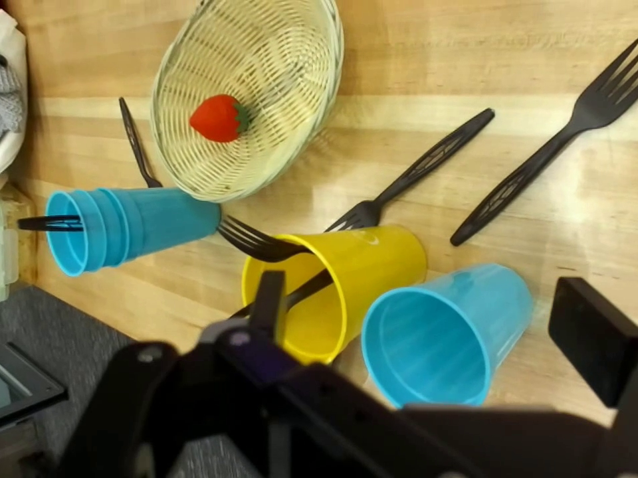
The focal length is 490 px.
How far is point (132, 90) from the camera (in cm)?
59.2
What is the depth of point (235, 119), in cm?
45.6
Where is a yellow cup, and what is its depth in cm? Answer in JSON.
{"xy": [381, 265], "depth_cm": 32.4}
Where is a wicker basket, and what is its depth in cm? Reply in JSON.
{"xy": [291, 86], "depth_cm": 43.3}
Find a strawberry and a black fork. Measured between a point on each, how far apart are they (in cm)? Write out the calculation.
Strawberry: pixel (216, 119), depth ~ 44.7 cm
Black fork: pixel (560, 138), depth ~ 30.8 cm
Offset in the image plane ~ 25.4 cm
Depth offset = 44.7 - 30.8 = 13.9 cm
Straight-line distance = sqrt(offset in the image plane**2 + depth offset**2) = sqrt(25.4**2 + 13.9**2) = 29.0 cm
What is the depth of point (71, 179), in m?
0.733
